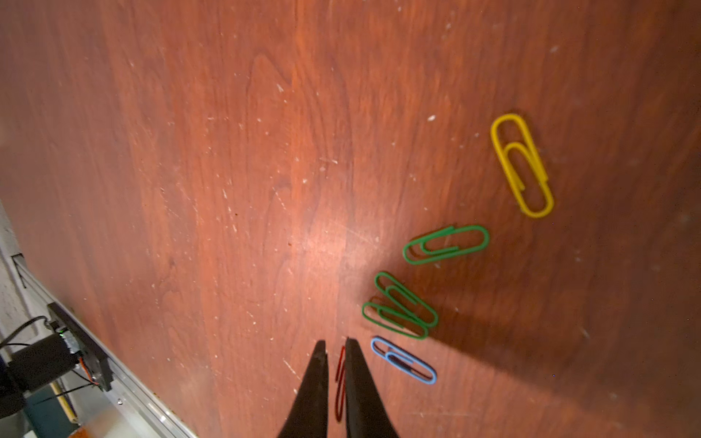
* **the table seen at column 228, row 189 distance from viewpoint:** 13.2 cm
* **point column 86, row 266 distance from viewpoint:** 29.2 cm
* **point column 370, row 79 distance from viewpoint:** 8.2 cm
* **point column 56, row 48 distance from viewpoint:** 18.3 cm
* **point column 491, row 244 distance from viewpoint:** 7.8 cm
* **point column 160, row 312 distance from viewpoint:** 22.1 cm
